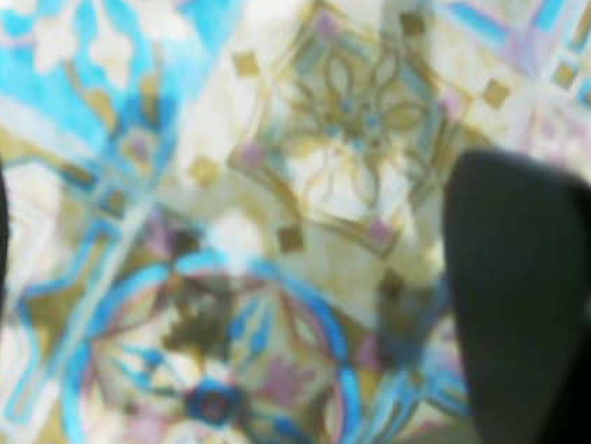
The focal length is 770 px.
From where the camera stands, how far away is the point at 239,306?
22.2 centimetres

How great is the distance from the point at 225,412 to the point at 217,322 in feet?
0.086

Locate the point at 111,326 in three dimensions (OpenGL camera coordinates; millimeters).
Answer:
(-53, -30, -214)

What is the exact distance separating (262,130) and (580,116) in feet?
0.324

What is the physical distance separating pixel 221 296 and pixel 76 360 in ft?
0.147

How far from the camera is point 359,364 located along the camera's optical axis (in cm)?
23.0

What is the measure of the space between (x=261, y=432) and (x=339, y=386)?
0.027 m

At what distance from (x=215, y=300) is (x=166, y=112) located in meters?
0.056

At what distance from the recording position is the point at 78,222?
0.212 m

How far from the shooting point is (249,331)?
8.78 inches

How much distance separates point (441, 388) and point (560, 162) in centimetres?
7.8

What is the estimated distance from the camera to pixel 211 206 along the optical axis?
22.1 cm

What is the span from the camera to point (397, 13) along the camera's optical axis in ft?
0.771

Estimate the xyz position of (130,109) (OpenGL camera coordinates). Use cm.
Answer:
(-4.8, 3.2, -21.7)

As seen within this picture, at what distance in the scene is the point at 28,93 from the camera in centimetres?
21.0

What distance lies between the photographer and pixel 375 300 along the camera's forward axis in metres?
0.232

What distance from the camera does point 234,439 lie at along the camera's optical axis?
22.1 centimetres

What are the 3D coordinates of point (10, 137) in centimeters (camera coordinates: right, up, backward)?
(-8.0, 2.4, -20.9)
